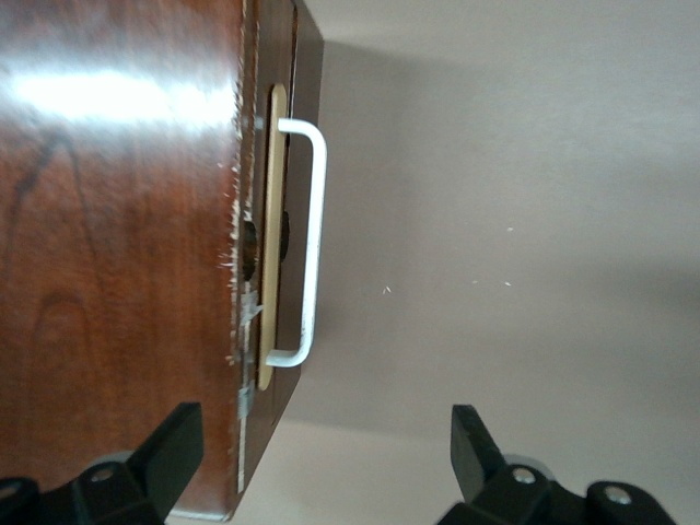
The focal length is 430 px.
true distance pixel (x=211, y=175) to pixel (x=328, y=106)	0.223 meters.
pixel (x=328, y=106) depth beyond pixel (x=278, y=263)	0.100 meters.
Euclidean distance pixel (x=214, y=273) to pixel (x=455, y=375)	0.309 meters.
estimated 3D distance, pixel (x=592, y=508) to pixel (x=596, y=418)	0.420 meters.
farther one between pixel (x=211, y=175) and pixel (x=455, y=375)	Pixel (x=455, y=375).
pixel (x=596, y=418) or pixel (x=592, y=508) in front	Pixel (x=592, y=508).
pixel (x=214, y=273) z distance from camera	0.232 meters.
